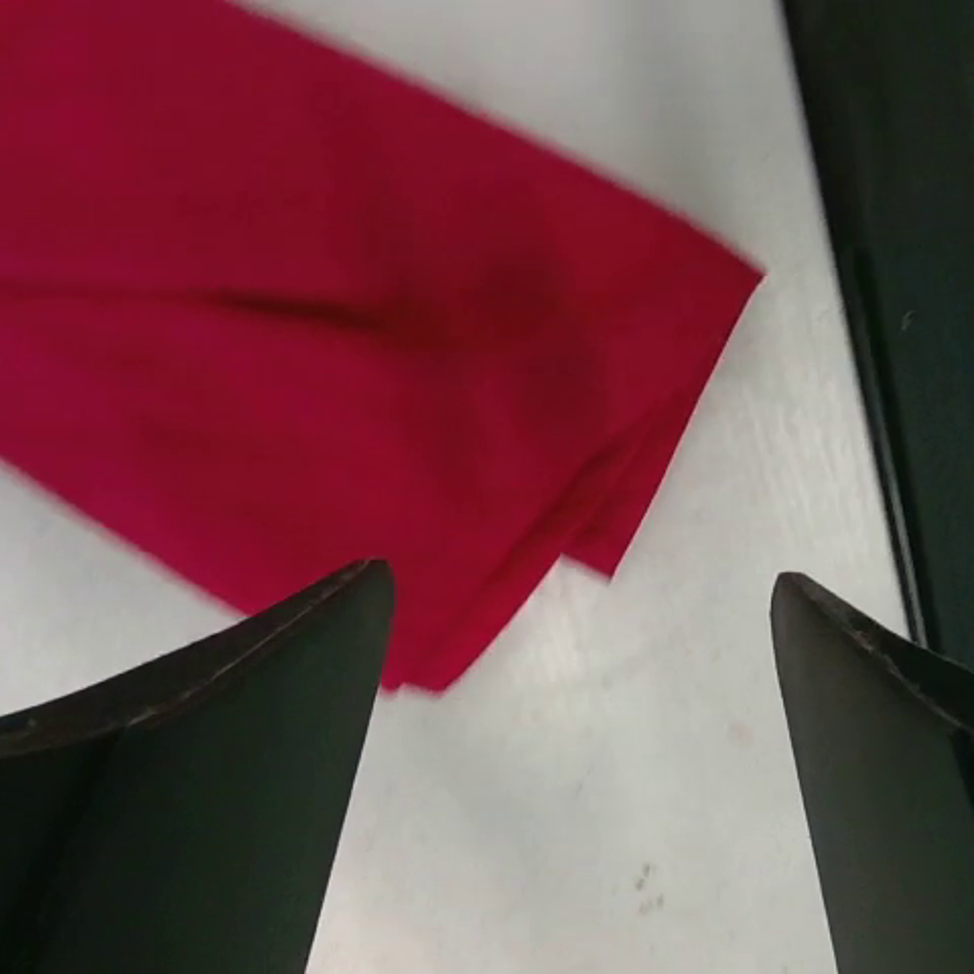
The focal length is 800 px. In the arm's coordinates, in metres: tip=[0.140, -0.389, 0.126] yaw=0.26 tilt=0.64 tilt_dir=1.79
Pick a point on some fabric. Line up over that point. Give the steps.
Fabric: at (305, 323)
Where the gripper would land: (582, 466)
Offset right in the image ~ -0.084 m
Offset up in the image ~ 0.045 m
Image right, in the arm's axes = (cos(yaw), sin(yaw)) = (cos(0.26), sin(0.26)) = (0.966, 0.257)
Image up, in the arm's axes = (-sin(yaw), cos(yaw)) = (-0.257, 0.966)
Move = offset right * image right + offset up * image up = -0.084 * (0.966, 0.257) + 0.045 * (-0.257, 0.966) = (-0.093, 0.022) m
Target = tip + move = (0.140, -0.389) + (-0.093, 0.022) = (0.047, -0.367) m
Distance to move = sqrt((-0.093)**2 + 0.022**2) = 0.096 m
Lined up before moving (within 0.02 m)? 0.096 >= 0.02, so no
